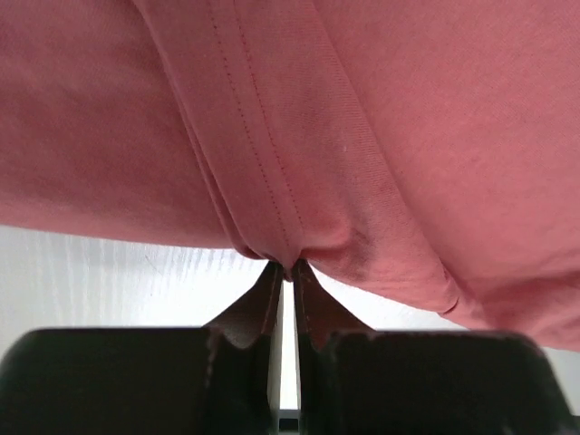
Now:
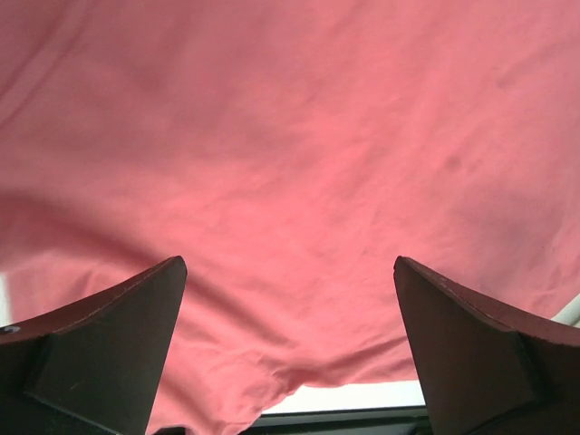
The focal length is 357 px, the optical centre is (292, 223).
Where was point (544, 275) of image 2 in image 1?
out of view
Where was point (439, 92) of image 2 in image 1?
out of view
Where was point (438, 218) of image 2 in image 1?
out of view
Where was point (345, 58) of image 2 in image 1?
out of view
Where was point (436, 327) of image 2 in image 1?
on the gripper
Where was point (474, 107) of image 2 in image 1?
out of view
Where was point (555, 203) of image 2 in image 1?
out of view
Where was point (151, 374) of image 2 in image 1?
on the gripper
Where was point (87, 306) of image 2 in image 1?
on the gripper
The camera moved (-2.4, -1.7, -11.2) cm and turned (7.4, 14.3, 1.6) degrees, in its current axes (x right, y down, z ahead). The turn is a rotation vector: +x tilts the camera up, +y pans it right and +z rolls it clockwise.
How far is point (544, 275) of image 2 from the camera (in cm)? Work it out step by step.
Same point in image 1: out of view, so can't triangulate
Depth by eye: about 40.5 cm
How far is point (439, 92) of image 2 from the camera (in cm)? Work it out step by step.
Same point in image 1: out of view, so can't triangulate
Depth by eye: about 21.5 cm
